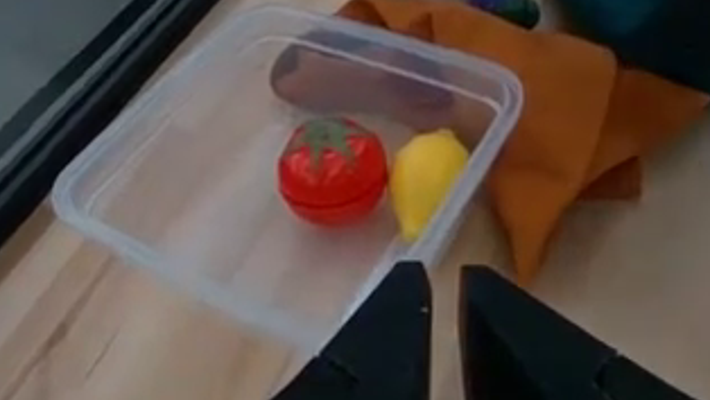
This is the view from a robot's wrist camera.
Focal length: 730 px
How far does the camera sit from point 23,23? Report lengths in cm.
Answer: 223.5 centimetres
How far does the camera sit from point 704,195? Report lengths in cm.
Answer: 37.0 centimetres
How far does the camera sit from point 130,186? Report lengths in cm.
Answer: 41.8 centimetres
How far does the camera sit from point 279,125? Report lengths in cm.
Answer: 43.6 centimetres
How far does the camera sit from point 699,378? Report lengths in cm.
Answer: 30.9 centimetres
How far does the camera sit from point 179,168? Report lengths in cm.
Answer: 42.3 centimetres
